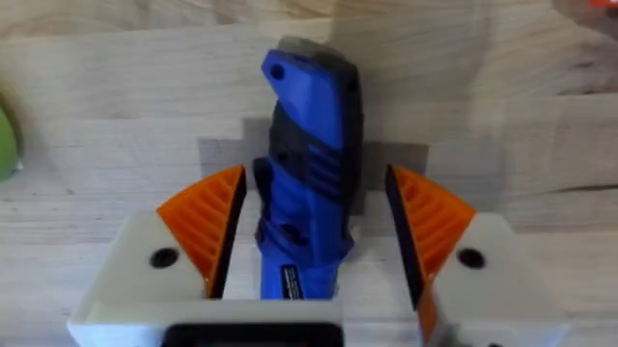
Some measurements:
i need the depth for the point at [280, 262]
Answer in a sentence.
Seen from the camera, the point at [280, 262] lies at a depth of 0.194 m.
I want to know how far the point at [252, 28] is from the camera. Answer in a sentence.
The image puts the point at [252, 28] at a depth of 0.174 m.
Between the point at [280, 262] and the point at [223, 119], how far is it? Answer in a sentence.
The actual distance between the point at [223, 119] and the point at [280, 262] is close to 0.086 m.
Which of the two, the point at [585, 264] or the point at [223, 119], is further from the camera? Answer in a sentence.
Comparing how far the point at [585, 264] and the point at [223, 119] are from the camera, the farther is the point at [585, 264].
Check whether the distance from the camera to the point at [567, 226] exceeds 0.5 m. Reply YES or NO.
NO
